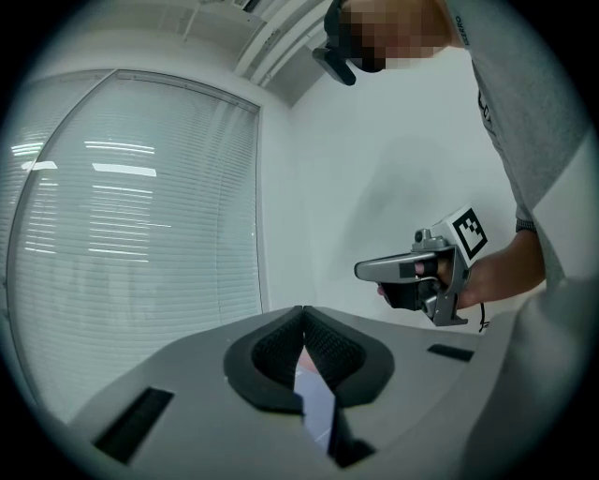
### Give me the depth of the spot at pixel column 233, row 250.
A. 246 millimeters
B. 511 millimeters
B. 511 millimeters

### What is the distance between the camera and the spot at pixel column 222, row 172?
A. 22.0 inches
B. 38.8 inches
A. 22.0 inches

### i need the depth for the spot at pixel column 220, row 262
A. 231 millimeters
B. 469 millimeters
B. 469 millimeters

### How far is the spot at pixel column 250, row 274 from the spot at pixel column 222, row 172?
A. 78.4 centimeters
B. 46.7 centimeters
B. 46.7 centimeters

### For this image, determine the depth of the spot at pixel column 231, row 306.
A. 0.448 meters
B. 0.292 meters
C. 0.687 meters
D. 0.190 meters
A. 0.448 meters

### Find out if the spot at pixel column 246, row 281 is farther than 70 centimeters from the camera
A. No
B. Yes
A. No

